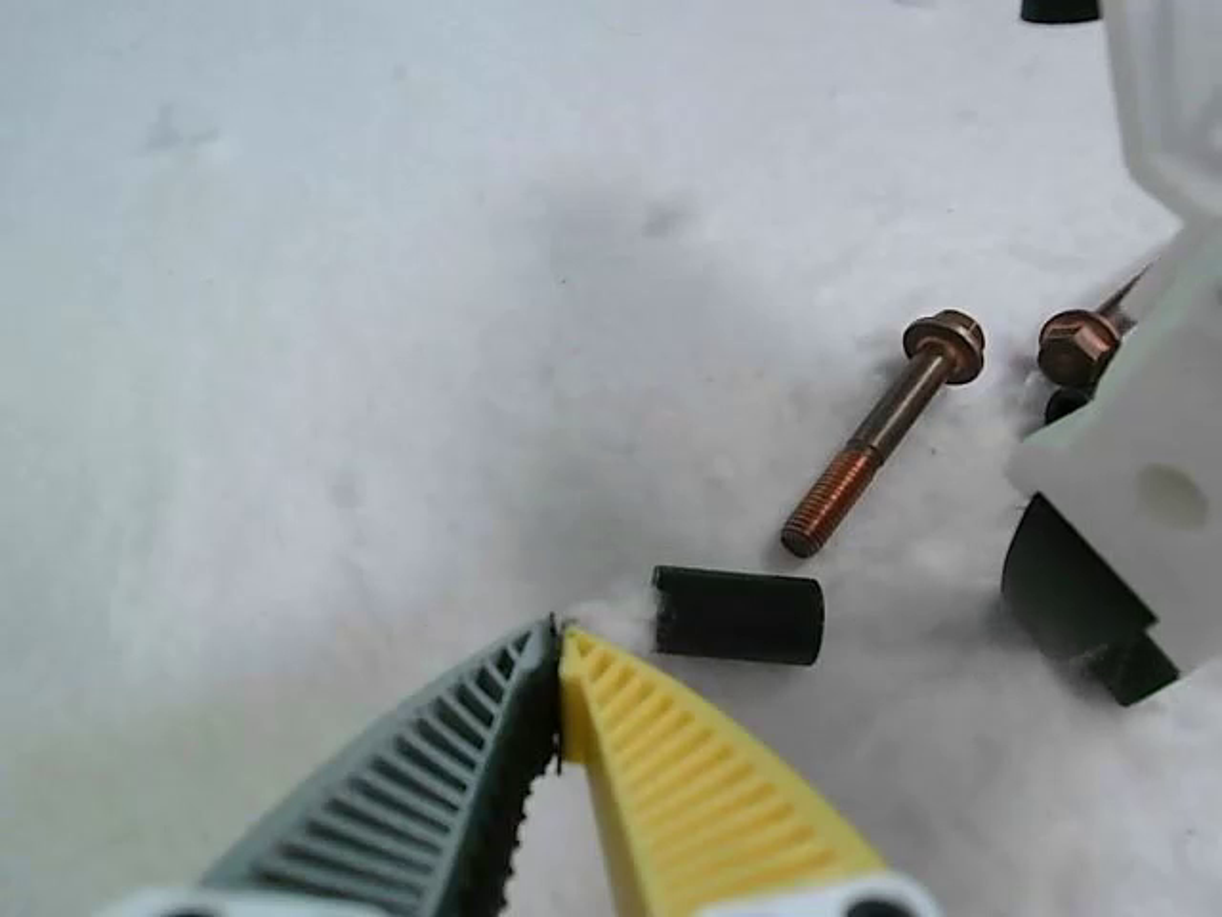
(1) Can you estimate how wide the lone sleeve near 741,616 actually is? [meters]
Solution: 0.017
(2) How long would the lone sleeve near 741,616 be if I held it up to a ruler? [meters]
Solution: 0.033
